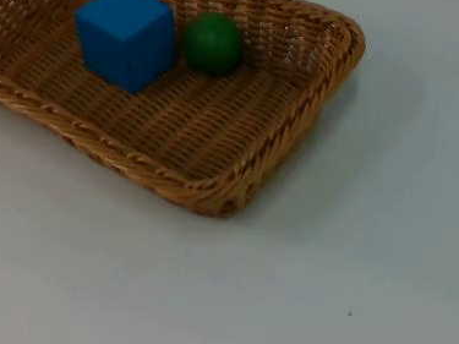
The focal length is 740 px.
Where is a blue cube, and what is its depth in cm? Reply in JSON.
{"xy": [126, 26], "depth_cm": 52.4}
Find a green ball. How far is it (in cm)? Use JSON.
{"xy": [213, 38], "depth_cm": 54.5}
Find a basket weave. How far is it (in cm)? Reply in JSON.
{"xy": [200, 138], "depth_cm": 52.9}
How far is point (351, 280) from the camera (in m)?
0.465
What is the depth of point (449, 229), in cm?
49.0
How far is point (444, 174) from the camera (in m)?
0.522
